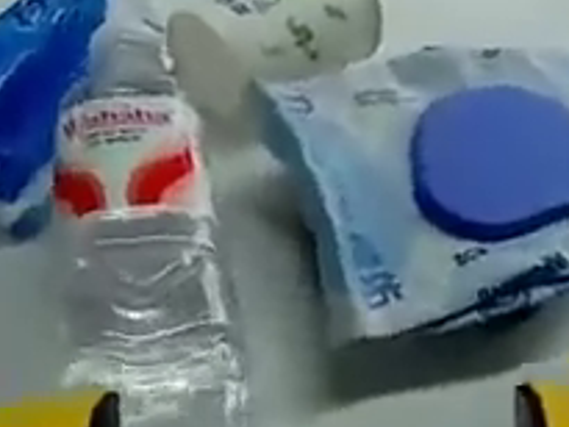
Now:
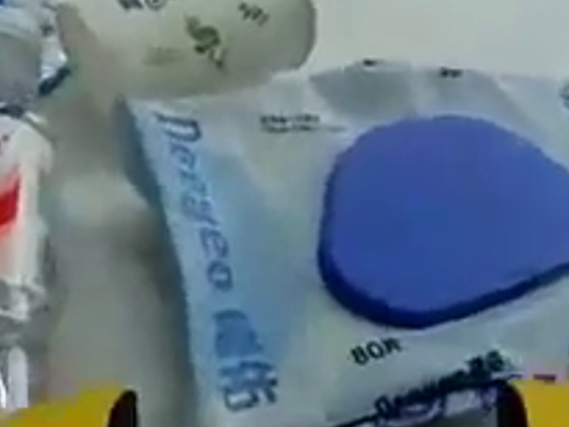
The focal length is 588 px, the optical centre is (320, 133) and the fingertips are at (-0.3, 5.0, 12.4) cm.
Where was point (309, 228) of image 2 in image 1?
[404, 172]
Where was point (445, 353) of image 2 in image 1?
[522, 256]
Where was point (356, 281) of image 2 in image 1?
[448, 206]
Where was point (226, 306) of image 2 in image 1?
[353, 231]
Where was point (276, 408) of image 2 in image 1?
[404, 304]
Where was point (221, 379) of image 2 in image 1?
[360, 284]
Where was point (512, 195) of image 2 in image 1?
[551, 141]
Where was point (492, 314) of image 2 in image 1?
[552, 229]
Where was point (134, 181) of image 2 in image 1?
[269, 145]
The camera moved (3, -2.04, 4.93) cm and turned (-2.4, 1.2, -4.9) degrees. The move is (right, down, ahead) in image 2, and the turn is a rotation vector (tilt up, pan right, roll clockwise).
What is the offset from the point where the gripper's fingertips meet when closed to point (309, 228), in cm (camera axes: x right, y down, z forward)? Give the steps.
In image 1: (404, 172)
Lens distortion: small
Without the rotation = (404, 172) rotated by (2.4, -1.2, 4.9) degrees = (389, 154)
Shift in x = 389 − 309 = 80 px
Pixels from centre = 389 − 320 = 69 px
Depth = (focal length × move right − pixels from centre × move ahead) / shift = (588 × 3 − 69 × 4.93) / 80 = (1764 − 340.17) / 80 = 1423.83 / 80 = 17.8 cm
Right of the camera = (x − centre x) × depth / focal length = (309 − 320) × 17.8 / 588 = -0.3 cm
Down from the camera = (y − centre y) × depth / focal length = (228 − 133) × 17.8 / 588 = 2.9 cm
From the fingertips = (right, down, depth) − fingertips = (-0.3, 2.9, 17.8) − (-0.3, 5.0, 12.4) = (0.0, -2.1, 5.4) cm
Between the fingers? no
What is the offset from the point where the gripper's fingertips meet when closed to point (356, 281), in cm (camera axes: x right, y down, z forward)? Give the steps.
In image 1: (448, 206)
Lens distortion: small
Without the rotation = (448, 206) rotated by (2.4, -1.2, 4.9) degrees = (429, 191)
Shift in y = 191 − 281 = -90 px
Pixels from centre = 191 − 133 = 58 px
Depth = (focal length × move down − pixels from centre × move ahead) / shift = (588 × (-2.04) − 58 × 4.93) / (-90) = (-1199.52 − 285.94) / (-90) = -1485.46 / (-90) = 16.5 cm
Right of the camera = (x − centre x) × depth / focal length = (356 − 320) × 16.5 / 588 = 1.0 cm
Down from the camera = (y − centre y) × depth / focal length = (281 − 133) × 16.5 / 588 = 4.2 cm
From the fingertips = (right, down, depth) − fingertips = (1.0, 4.2, 16.5) − (-0.3, 5.0, 12.4) = (1.3, -0.8, 4.1) cm
Between the fingers? no
